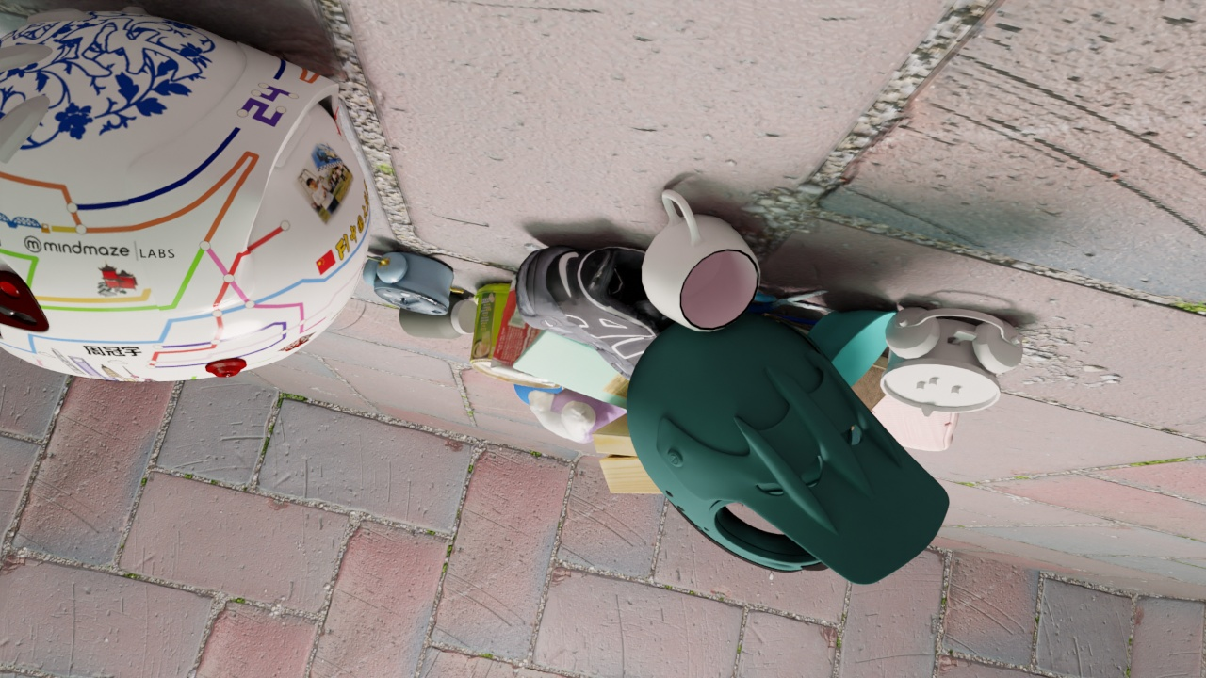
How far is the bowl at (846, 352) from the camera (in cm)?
84.1
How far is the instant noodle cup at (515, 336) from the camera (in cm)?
106.8
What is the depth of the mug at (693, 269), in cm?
69.4
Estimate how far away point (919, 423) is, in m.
1.026
